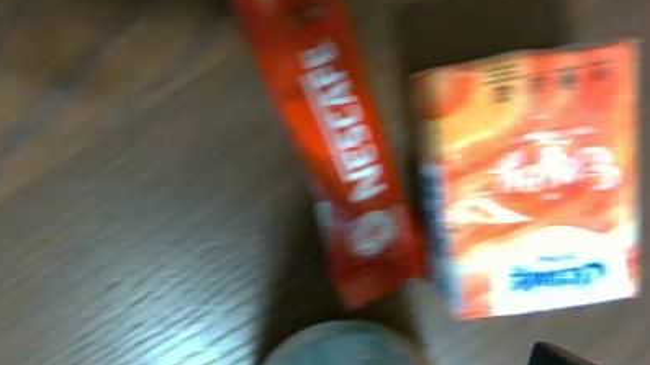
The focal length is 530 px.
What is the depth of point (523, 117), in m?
0.139
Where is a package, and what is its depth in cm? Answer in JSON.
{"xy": [526, 113], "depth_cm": 13.9}
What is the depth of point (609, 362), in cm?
18.8
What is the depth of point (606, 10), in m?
0.159
